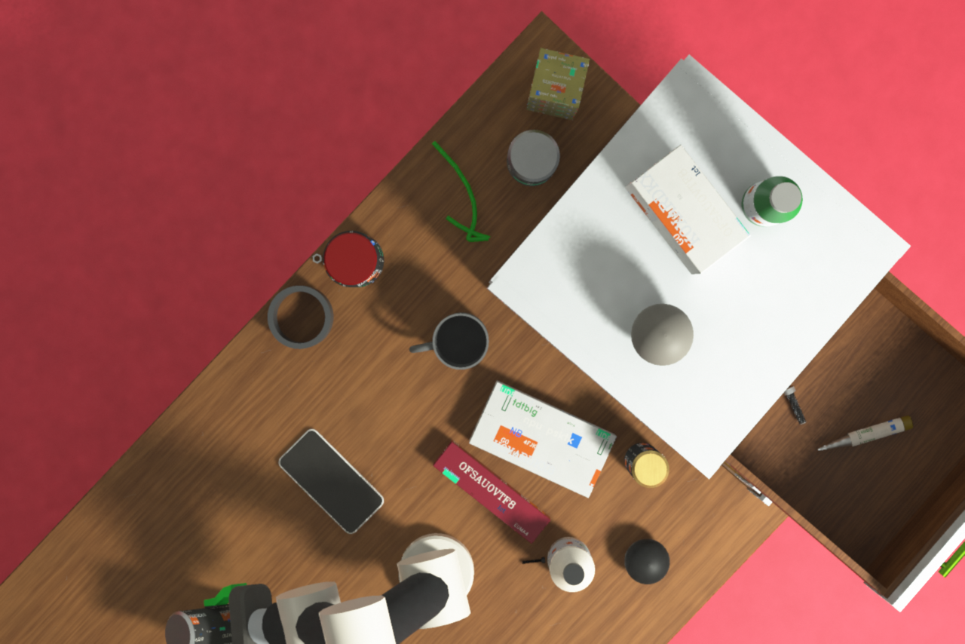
Input: which is nearer, the spot at (562, 519) or the bolt at (794, 404)
Answer in a sentence.
Output: Looking at the spot at (562, 519) and the bolt at (794, 404), the camera sits closer to the bolt at (794, 404).
Input: Tell me if the spot at (168, 345) is beyond 1.5 meters from the camera. Return a boolean.
Output: true
Input: How far away from the viewer does the spot at (896, 532) sit? Answer in a sentence.
Output: The spot at (896, 532) sits 2.04 meters from the camera.
Input: Would you say the can at (646, 465) is behind the ball at (662, 334), depth-wise, from the camera's view? Return a boolean.
Output: true
